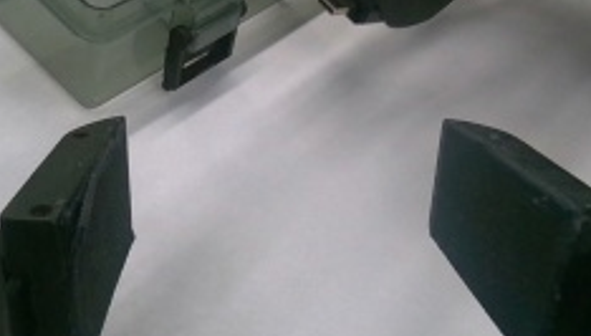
Q1. Point (220, 64) or point (152, 279): which one is farther away from the camera?
A1. point (220, 64)

Q2. If you measured from the camera, how much farther would point (440, 112) be than point (208, 147) in mm? No need to be exact.
A2. 46 mm

Q3. Depth reading at point (256, 107) in mm? No need to be exact.
A3. 181 mm

Q4. From this vantage point, how far off is point (299, 304) in mm? No need to be exact.
A4. 149 mm

Q5. So how far away from us is point (64, 46) in this picture in mm? No need to be exact.
A5. 142 mm

Q6. I'm wondering how far point (220, 64) is from point (64, 46). I need it in mm. No need to be exact.
A6. 58 mm

